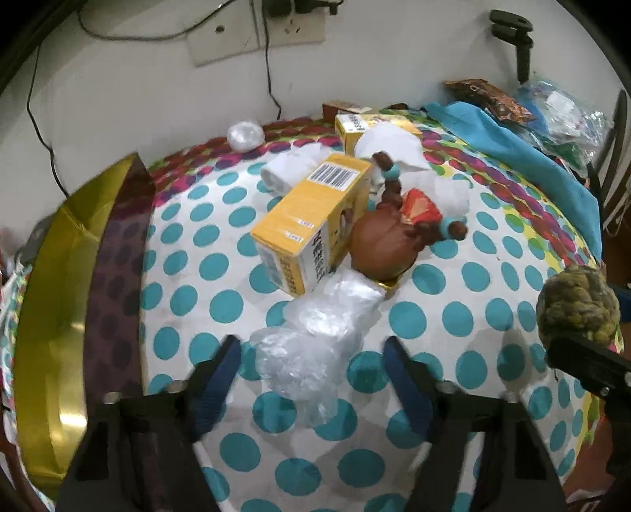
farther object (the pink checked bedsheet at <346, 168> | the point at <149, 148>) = no pink checked bedsheet in view
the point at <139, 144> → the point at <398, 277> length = 14.6 inches
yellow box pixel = <316, 221>
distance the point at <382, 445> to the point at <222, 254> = 6.4 inches
